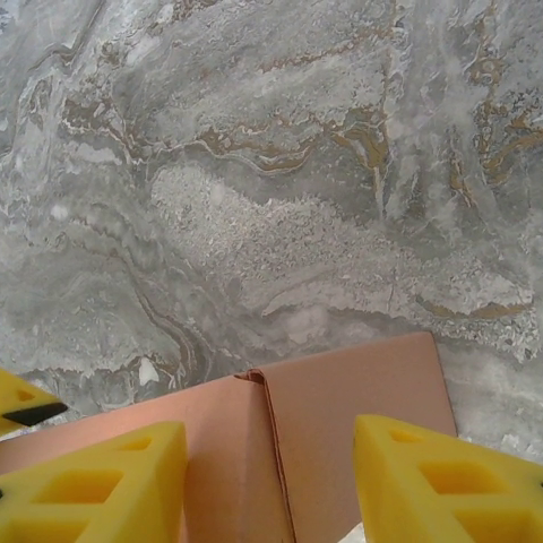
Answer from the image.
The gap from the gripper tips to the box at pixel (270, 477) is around 8 mm.
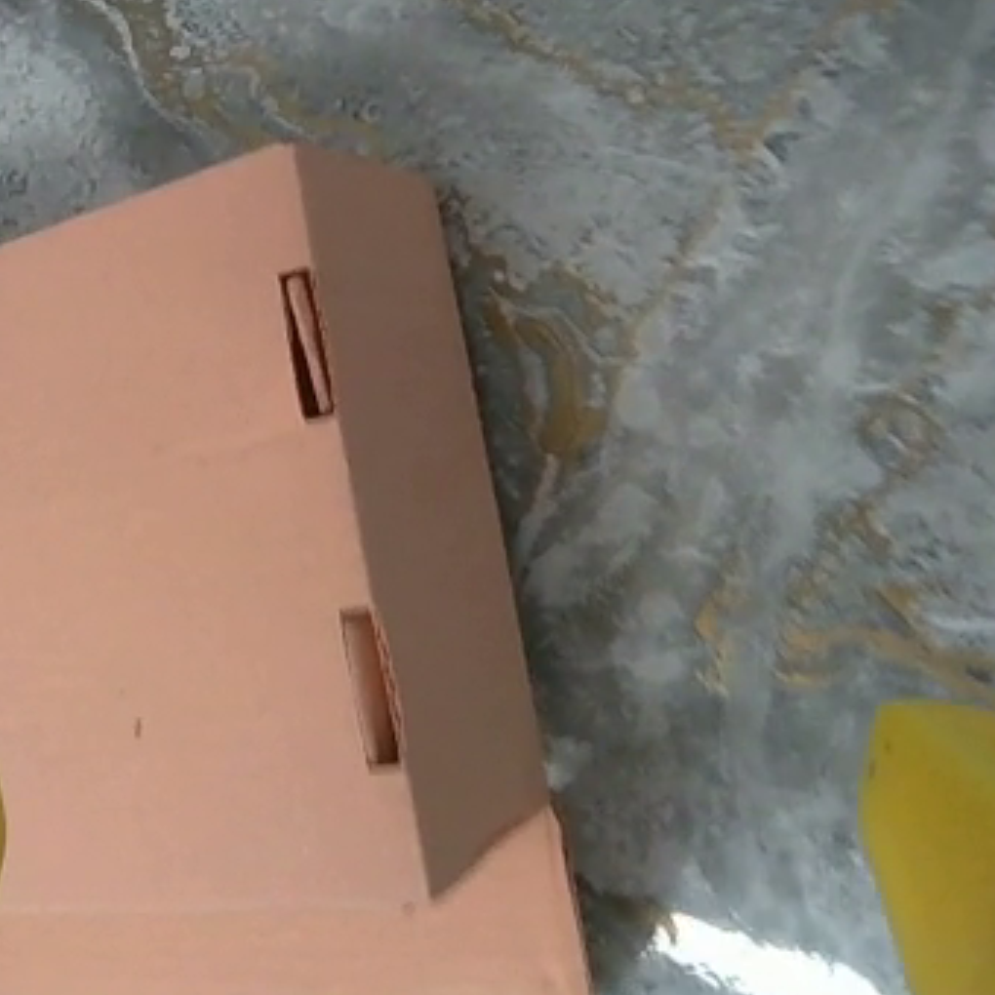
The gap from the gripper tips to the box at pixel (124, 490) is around 83 mm.
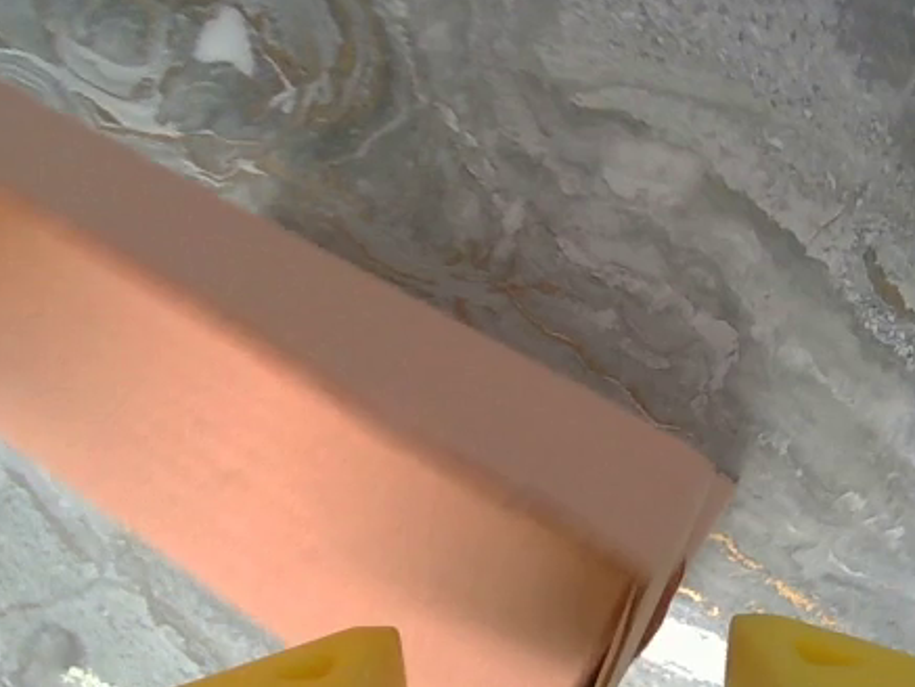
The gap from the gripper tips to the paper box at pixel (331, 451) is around 46 mm.
